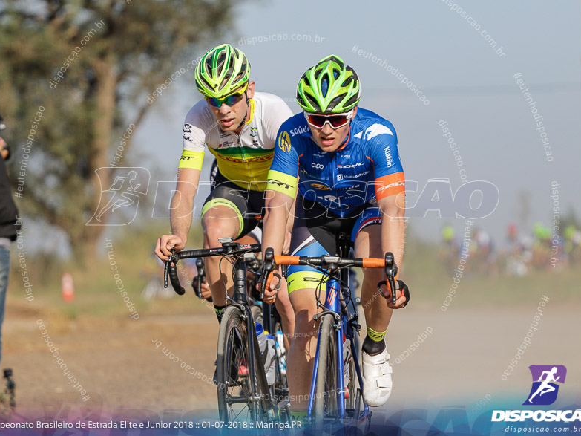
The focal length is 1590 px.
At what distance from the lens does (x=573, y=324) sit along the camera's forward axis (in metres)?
26.4

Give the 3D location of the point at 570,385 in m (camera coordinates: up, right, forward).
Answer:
(-1.58, 2.65, 15.04)

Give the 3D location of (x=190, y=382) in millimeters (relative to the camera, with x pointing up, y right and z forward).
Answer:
(-1741, -1064, 16826)

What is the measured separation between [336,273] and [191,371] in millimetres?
9435

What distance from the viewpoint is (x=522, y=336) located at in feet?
75.9

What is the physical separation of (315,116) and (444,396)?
5909 mm

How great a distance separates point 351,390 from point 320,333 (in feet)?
4.33

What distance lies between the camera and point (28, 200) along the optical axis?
136 feet

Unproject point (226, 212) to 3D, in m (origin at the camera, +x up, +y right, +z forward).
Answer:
(0.04, -0.45, 11.07)

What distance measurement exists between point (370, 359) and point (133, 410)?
11.8 ft

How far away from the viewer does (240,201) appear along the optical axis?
11.3 metres

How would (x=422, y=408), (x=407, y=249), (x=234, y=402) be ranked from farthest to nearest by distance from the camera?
1. (x=407, y=249)
2. (x=422, y=408)
3. (x=234, y=402)

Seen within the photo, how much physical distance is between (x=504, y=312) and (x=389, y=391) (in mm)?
21643

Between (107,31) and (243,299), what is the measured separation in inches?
1320

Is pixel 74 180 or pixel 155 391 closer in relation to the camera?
pixel 155 391

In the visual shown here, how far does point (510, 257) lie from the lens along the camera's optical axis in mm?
40353

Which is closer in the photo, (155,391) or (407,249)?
(155,391)

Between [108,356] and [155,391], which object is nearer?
[155,391]

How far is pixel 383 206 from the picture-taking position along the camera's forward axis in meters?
8.90

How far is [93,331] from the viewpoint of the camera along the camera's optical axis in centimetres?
2707

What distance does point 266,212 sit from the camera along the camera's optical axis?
922 centimetres

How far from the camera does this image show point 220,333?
8.98 meters

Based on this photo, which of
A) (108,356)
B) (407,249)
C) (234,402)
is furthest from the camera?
(407,249)
